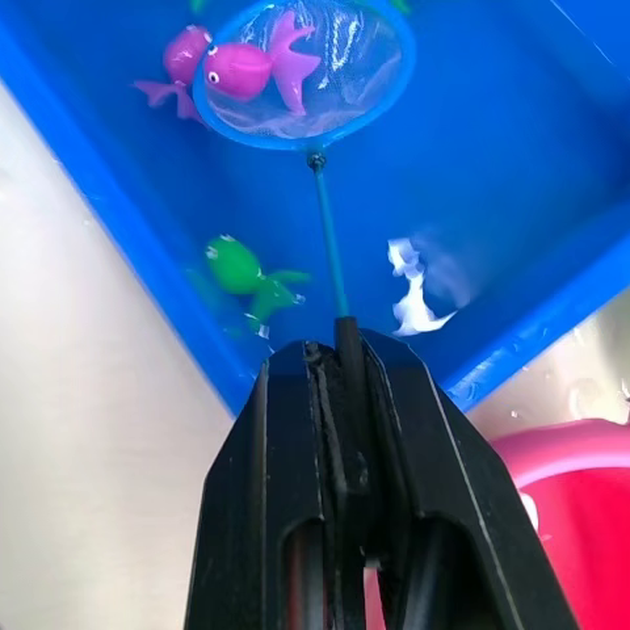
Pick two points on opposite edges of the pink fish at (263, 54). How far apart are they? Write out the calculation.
Physical size: about 3.3 cm
Opposite edges: (221, 44), (316, 68)
Apparent size = sqrt((316 - 221)^2 + (68 - 44)^2) = 98 px
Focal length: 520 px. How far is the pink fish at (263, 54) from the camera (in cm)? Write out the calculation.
Depth = focal length * physical size / apparent size = 520 * 3.3 / 98 = 17.5 cm
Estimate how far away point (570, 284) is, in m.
0.132
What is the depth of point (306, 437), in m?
0.063
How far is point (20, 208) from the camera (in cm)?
23.1
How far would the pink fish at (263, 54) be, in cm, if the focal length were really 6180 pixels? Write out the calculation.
Depth = focal length * physical size / apparent size = 6180 * 3.3 / 98 = 208.1 cm
